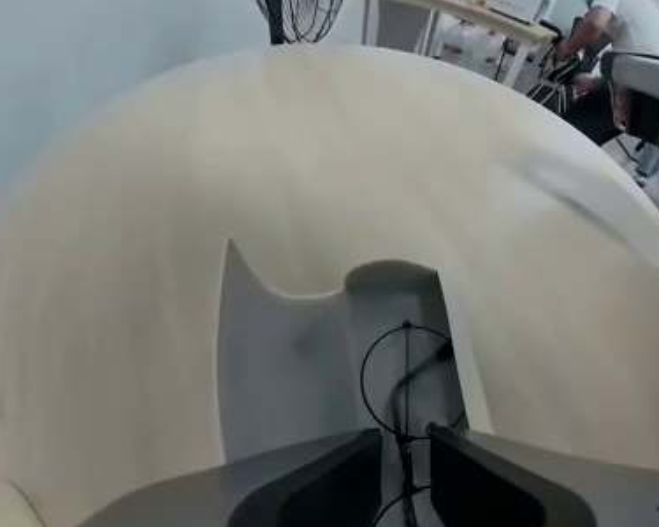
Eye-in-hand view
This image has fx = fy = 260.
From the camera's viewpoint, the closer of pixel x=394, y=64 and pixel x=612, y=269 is pixel x=612, y=269.
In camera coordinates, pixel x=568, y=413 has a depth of 3.7 inches.
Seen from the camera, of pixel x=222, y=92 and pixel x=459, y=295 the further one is pixel x=222, y=92.
